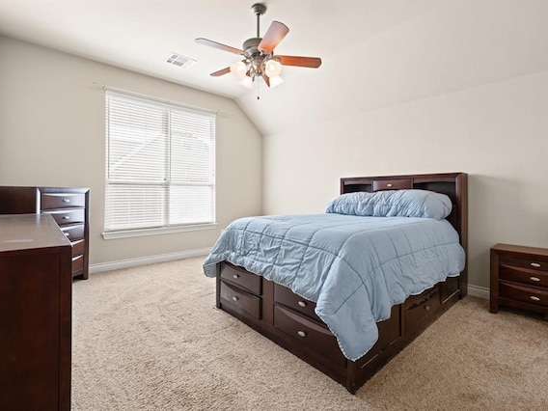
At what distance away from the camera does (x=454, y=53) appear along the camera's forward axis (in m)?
2.82

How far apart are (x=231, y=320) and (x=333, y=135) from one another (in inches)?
123

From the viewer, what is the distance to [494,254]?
2559mm

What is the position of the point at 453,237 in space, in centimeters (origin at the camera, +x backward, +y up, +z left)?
(-272, -31, -173)

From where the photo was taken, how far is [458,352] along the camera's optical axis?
1928mm

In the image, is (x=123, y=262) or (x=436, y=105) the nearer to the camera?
(x=436, y=105)

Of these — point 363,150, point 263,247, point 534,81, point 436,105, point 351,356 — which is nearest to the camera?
point 351,356

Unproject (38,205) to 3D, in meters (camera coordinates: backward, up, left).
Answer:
(-2.93, 0.00, 2.39)

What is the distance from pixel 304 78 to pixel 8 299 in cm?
400

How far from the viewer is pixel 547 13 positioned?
2265mm

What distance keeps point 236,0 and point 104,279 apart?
11.1 feet

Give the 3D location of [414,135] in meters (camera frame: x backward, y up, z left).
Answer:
(-3.47, 0.85, -1.71)

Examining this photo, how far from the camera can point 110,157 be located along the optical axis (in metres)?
3.94

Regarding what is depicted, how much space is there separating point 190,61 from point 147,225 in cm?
238

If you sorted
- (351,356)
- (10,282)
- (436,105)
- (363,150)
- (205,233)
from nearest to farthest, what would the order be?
(10,282) < (351,356) < (436,105) < (363,150) < (205,233)

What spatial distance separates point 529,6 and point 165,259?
4929 mm

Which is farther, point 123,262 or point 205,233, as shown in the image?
point 205,233

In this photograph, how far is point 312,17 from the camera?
108 inches

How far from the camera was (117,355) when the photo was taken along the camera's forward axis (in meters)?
1.92

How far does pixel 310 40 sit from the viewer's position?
3128 millimetres

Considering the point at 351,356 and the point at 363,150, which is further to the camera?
the point at 363,150

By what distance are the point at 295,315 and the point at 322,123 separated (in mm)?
3413

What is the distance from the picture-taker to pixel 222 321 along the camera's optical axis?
2.40 metres
